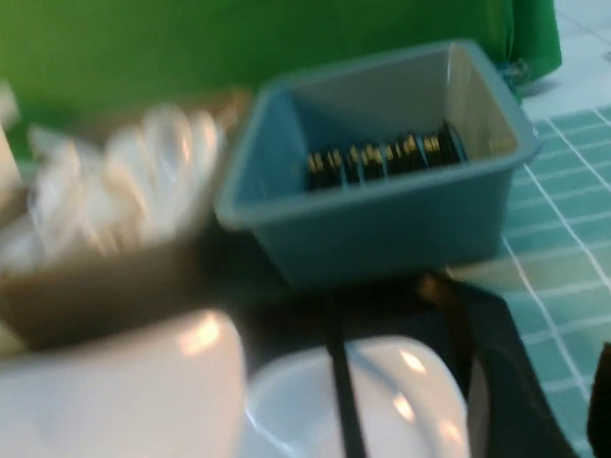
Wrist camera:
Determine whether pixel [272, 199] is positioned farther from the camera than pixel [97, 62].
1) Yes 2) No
2
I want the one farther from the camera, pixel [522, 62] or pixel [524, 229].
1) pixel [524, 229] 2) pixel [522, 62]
2
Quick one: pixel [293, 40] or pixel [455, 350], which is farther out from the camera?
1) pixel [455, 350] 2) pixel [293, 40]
2
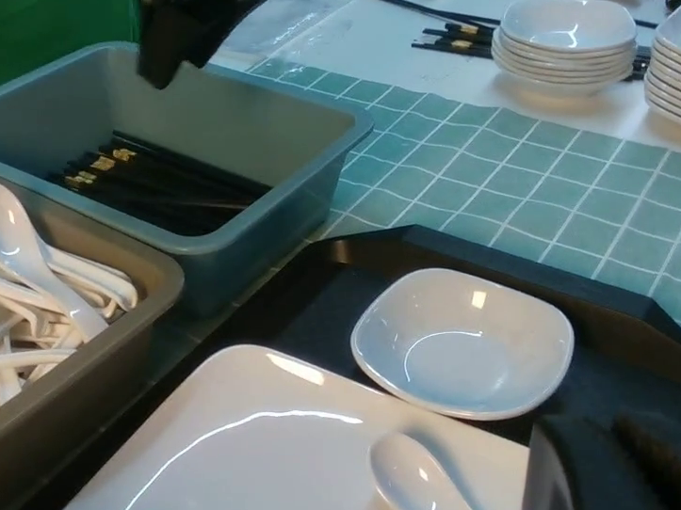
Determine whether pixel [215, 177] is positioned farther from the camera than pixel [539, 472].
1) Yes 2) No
1
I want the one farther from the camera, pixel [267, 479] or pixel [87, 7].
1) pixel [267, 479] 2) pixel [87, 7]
2
